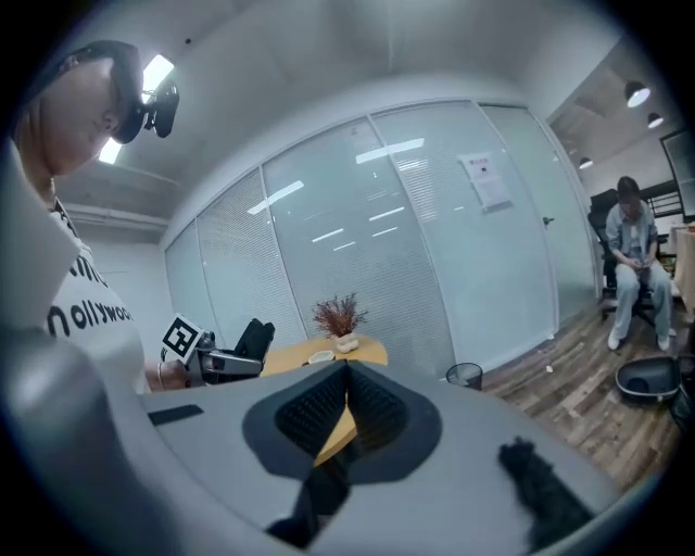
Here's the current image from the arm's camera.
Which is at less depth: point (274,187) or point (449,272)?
point (449,272)
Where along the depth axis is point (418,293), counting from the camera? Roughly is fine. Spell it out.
one hundred seven centimetres
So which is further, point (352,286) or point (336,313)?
point (352,286)
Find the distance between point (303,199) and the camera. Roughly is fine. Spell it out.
one hundred twenty-one centimetres
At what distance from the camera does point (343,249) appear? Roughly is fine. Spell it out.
one hundred seventeen centimetres
